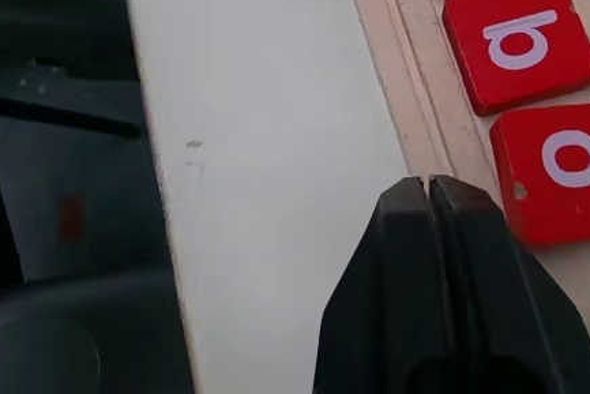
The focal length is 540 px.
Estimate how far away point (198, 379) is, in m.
0.127
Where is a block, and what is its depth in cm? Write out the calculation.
Pixel: (521, 45)
Endpoints: (457, 61), (580, 20)
Size in pixels = √((580 - 457)² + (61 - 20)²) = 130 px
Physical size ≈ 3.3 cm
Distance = focal length × physical size / size in pixels = 540 × 3.3 / 130 = 13.7 cm
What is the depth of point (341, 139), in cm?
13.9
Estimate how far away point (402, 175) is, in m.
0.136
